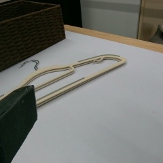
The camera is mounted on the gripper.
Would you say the basket at [4, 37] sits under 90 cm away from the camera? (Y/N)
Answer:
Y
is the spot at pixel [4, 85] further away than 20 cm from cam
(Y/N)
Answer:
Y
How distant is the basket at [4, 37] from the spot at pixel [111, 34]? A rough figure will do.
Answer:
39 cm
Roughly how far is the spot at pixel [89, 111] from the spot at pixel [118, 18] in the actual scene? A rough figure will do.
Answer:
145 cm
the depth at the spot at pixel [142, 93]? A rough figure will do.
Answer:
30 cm
Tell me how far into the scene the spot at pixel [73, 58] sits, measured from the camera. A rough figure will do.
Answer:
45 cm
